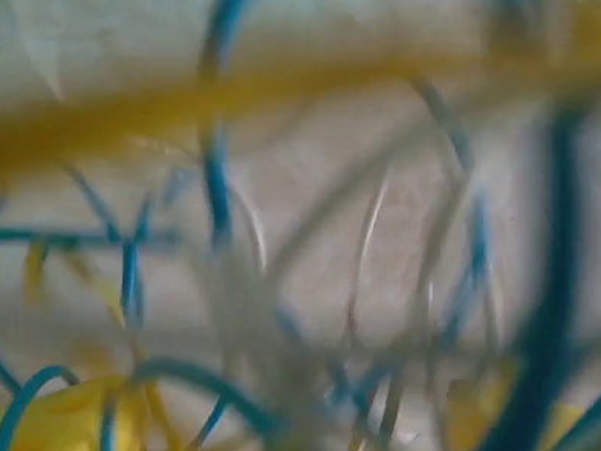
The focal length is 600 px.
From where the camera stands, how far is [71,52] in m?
0.193

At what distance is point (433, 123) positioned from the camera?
0.298m

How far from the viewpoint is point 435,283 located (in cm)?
24.8

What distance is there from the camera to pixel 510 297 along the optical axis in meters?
0.273

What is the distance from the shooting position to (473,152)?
0.307 meters

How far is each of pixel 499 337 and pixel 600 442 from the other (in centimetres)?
19.0

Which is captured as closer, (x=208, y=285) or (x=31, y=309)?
(x=31, y=309)

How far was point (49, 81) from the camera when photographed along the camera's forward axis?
0.605ft

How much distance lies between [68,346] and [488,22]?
33.6cm

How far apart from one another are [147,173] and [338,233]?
3.00 inches

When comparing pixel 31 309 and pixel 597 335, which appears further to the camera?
pixel 597 335

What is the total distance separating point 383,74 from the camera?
0.291 metres

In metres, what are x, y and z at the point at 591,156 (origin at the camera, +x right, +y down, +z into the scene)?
(0.186, -0.044, 0.386)

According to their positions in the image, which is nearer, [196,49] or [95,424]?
[95,424]

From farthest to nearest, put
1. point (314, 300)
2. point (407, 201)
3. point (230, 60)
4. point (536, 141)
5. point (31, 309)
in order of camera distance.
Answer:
point (536, 141), point (407, 201), point (230, 60), point (314, 300), point (31, 309)

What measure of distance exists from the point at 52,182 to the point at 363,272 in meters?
0.114

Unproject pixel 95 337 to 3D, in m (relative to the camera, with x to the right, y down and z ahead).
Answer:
(-0.055, 0.030, 0.161)

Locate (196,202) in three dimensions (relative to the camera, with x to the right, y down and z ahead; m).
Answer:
(-0.034, -0.008, 0.198)

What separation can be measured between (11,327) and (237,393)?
0.064m

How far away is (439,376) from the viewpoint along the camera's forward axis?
0.227m

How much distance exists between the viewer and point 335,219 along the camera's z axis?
0.757 ft

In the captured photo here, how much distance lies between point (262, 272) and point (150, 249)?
3.9 cm

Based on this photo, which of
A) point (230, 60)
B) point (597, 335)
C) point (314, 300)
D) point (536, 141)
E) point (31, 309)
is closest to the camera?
point (31, 309)
